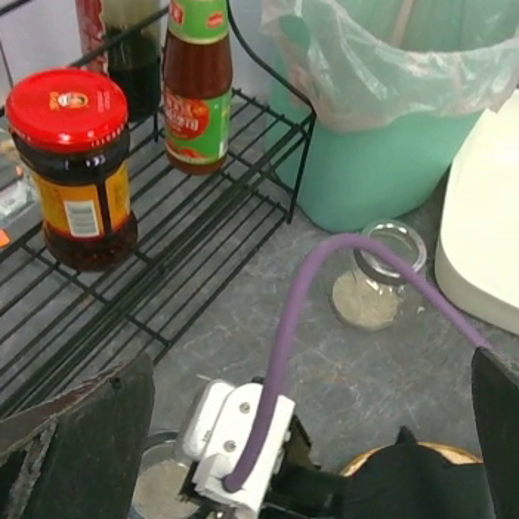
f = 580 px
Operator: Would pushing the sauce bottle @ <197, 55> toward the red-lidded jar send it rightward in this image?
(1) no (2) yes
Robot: (1) no
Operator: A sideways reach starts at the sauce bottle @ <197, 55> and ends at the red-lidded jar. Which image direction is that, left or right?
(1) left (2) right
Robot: (1) left
